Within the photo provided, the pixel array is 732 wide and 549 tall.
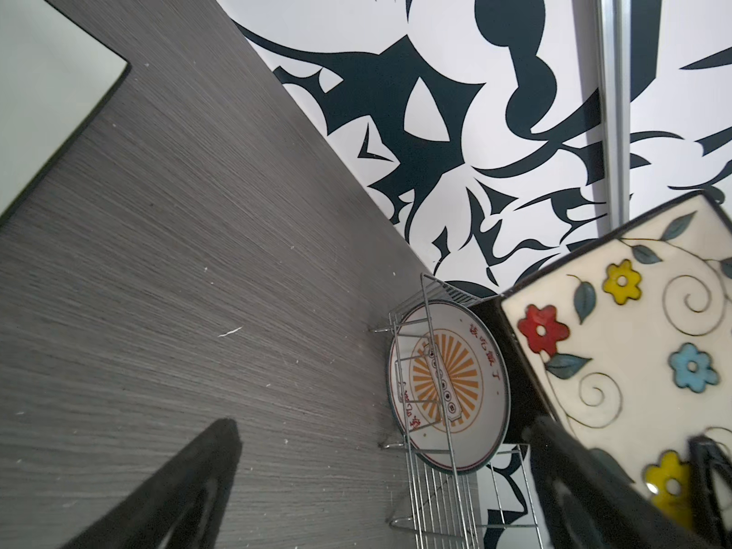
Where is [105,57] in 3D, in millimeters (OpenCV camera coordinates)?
(-185, -145, 222)

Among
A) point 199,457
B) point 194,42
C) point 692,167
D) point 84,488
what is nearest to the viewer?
point 199,457

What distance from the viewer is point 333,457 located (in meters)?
0.352

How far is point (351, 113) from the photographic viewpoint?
500 mm

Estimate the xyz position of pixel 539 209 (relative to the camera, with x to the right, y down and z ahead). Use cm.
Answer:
(37.3, -13.1, 63.8)

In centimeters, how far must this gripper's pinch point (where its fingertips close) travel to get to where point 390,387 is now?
39.1

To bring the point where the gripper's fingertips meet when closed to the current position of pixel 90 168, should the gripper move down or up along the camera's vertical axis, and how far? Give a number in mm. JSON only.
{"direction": "up", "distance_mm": 117}

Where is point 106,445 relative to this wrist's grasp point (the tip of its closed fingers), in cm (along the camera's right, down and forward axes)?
(-16.2, 5.0, 10.3)

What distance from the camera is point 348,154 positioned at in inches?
21.99

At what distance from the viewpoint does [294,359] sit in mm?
338

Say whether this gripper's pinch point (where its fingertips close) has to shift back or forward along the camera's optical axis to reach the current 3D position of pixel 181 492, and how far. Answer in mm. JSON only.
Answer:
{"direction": "back", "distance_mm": 22}

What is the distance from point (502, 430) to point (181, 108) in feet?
1.451

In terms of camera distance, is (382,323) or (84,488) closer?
(84,488)

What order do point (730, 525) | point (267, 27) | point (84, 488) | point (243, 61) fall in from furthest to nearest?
point (267, 27)
point (243, 61)
point (730, 525)
point (84, 488)

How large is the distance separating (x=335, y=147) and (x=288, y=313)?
327mm

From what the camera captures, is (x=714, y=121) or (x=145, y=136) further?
(x=714, y=121)

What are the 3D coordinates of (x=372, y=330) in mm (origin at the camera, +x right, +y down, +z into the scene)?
(12, 79, 477)

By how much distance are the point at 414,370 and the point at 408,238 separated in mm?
350

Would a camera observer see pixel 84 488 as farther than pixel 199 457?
Yes

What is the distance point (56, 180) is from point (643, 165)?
780mm

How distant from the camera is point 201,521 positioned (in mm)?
84

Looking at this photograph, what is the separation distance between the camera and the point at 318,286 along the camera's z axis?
1.304ft

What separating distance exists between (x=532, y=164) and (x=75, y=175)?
0.622 metres

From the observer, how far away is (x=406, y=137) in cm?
52.7

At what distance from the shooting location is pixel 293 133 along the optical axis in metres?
0.430

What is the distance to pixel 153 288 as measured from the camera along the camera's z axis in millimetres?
239

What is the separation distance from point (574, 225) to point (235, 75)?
0.700 metres
